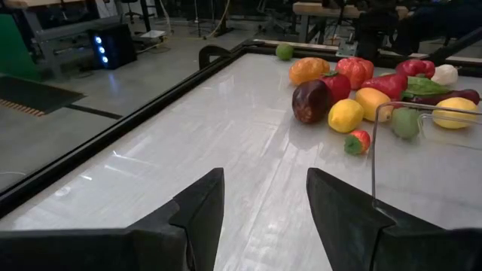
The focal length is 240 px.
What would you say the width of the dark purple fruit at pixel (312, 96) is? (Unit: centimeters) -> Side to side, the width of the dark purple fruit at pixel (312, 96) is about 7.0 cm.
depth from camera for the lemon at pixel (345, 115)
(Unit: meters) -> In this image, the depth of the lemon at pixel (345, 115) is roughly 0.381 m.
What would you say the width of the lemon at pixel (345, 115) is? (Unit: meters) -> The lemon at pixel (345, 115) is approximately 0.048 m in width.
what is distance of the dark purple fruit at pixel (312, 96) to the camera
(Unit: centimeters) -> From where the picture was taken, the dark purple fruit at pixel (312, 96) is about 39.9 cm away.
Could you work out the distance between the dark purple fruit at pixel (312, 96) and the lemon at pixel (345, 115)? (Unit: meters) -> Taking depth into account, the dark purple fruit at pixel (312, 96) and the lemon at pixel (345, 115) are 0.060 m apart.
